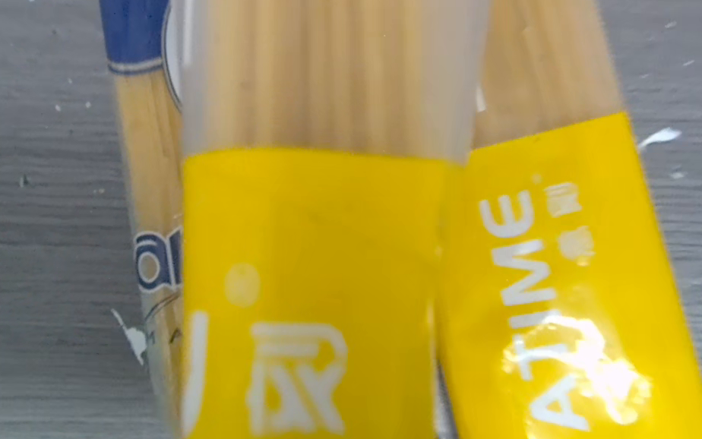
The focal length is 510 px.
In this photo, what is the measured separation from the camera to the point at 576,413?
0.566ft

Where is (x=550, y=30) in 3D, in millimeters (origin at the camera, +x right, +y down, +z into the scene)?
(66, -59, 167)

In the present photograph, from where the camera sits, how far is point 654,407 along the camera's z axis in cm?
17.5

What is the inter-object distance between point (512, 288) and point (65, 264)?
0.15m

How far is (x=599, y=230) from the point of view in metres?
0.17

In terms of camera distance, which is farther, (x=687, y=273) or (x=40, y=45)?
(x=687, y=273)

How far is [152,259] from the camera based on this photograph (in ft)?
0.51

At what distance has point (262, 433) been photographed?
0.06m

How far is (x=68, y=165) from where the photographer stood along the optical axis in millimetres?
181

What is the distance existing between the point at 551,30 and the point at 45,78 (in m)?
0.18

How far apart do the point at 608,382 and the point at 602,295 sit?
2.4cm

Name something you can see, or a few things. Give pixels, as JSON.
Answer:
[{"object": "yellow-and-clear bag", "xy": [313, 290]}]

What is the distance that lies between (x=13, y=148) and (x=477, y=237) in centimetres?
16.8

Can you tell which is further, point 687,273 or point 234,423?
point 687,273

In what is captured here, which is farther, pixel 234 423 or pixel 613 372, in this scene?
pixel 613 372

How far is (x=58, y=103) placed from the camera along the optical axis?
0.18 meters

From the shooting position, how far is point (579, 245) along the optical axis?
16.9 centimetres

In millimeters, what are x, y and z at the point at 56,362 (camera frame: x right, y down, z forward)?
(-105, 46, 185)
